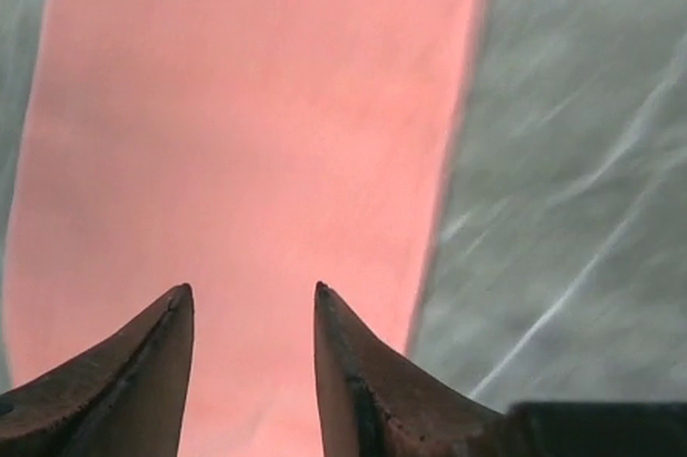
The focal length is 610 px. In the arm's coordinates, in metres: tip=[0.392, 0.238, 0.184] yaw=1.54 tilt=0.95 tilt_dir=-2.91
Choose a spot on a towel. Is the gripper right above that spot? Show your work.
Towel: at (245, 91)
Spot straight below the gripper: (380, 271)
Gap right in the image ~ -0.072 m
Gap up in the image ~ 0.097 m
Image right, in the arm's axes = (cos(yaw), sin(yaw)) = (cos(1.54), sin(1.54)) = (0.031, 1.000)
Image up, in the arm's axes = (-sin(yaw), cos(yaw)) = (-1.000, 0.031)
Move = gap right * image right + gap up * image up = -0.072 * (0.031, 1.000) + 0.097 * (-1.000, 0.031) = (-0.099, -0.069) m
Target = tip + move = (0.392, 0.238) + (-0.099, -0.069) = (0.293, 0.169) m
Distance to move = sqrt((-0.099)**2 + (-0.069)**2) = 0.121 m
Lined up (within 0.02 m)? 0.121 >= 0.02, so no
